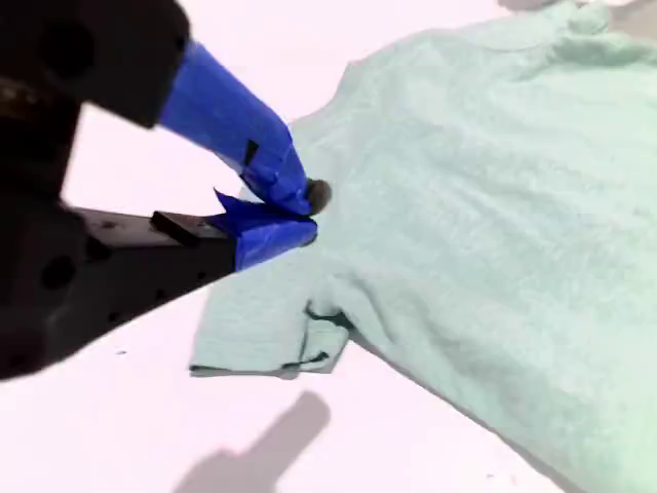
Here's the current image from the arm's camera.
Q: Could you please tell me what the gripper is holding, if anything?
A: Nothing
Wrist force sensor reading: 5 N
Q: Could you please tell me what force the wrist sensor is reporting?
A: The wrist sensor is reporting a force of 5 N.
Q: Give me the depth of the wrinkled sleeve near column 269, row 329. Use a full sentence.
A: The range from the camera to the wrinkled sleeve near column 269, row 329 is 18.6 cm.
Q: The point at column 312, row 353 closer than the point at column 547, row 58?
A: yes
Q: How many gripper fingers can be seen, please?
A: Two fingers
Q: Estimate how far from the lens the point at column 441, row 125 is. Use a full sentence.
A: As far as I can tell, the point at column 441, row 125 is 21.1 cm from the camera.
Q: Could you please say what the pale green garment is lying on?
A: The pale green garment is lying on a white surface.
Q: what depth is the point at column 618, row 254 at
Use a full sentence.
A: In this image, the depth of the point at column 618, row 254 is roughly 16.7 cm.
